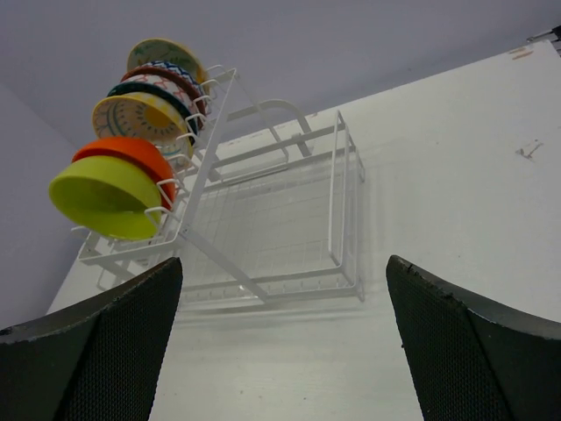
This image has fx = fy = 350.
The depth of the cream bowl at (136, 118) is 44.6 centimeters.
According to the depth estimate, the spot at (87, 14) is 69.1 centimeters from the camera.
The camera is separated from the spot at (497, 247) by 43.4 centimeters.
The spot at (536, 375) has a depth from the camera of 6.1 centimeters.
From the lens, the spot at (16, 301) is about 79.6 centimeters away.
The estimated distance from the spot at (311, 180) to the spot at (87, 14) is 56.7 centimeters.
